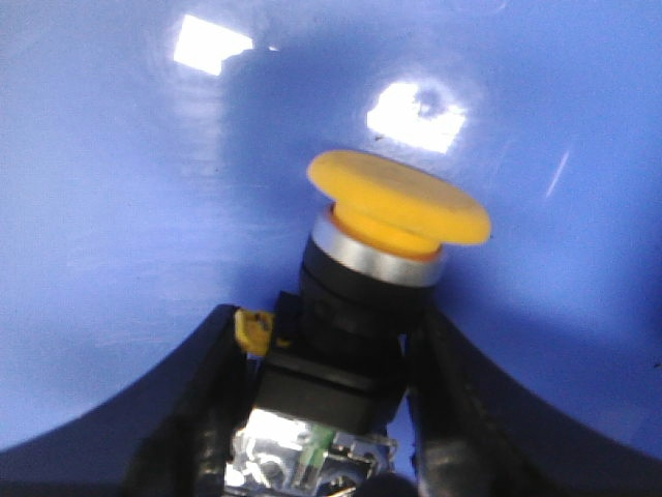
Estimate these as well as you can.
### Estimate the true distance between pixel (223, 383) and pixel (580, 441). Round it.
6 cm

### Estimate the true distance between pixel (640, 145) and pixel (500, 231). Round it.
4 cm

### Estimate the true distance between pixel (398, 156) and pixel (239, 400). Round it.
7 cm

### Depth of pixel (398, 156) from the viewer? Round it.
12 cm

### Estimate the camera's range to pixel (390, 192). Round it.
10 cm

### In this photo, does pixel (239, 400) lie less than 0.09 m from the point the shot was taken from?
no

